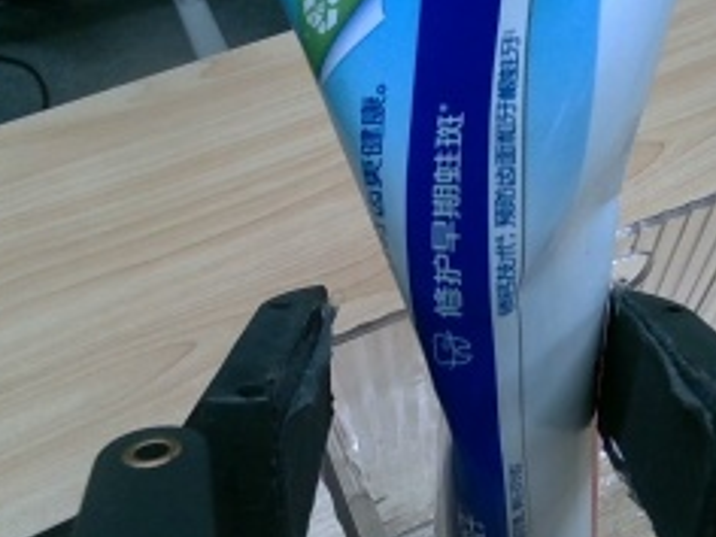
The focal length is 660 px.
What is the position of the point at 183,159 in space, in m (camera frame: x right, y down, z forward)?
(-0.082, -0.052, 0.324)

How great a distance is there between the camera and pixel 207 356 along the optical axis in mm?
257

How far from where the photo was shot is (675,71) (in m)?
0.335

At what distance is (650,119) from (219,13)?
4.587 feet

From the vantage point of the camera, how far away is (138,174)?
32.1cm

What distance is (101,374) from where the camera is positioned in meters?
0.256

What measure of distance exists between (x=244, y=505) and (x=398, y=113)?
0.046 m

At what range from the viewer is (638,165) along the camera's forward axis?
29.8 cm

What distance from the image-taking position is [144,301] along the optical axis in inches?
10.85

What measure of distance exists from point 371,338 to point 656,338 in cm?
4.6

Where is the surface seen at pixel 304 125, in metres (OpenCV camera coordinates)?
(-0.025, -0.070, 0.332)

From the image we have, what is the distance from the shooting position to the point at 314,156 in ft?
1.045

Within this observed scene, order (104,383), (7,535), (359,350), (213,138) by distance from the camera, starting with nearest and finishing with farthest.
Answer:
(359,350)
(7,535)
(104,383)
(213,138)

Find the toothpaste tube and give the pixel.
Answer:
(520, 244)

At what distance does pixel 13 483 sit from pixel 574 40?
23.9cm

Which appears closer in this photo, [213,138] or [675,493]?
[675,493]

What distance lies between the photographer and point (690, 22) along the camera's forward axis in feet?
1.173
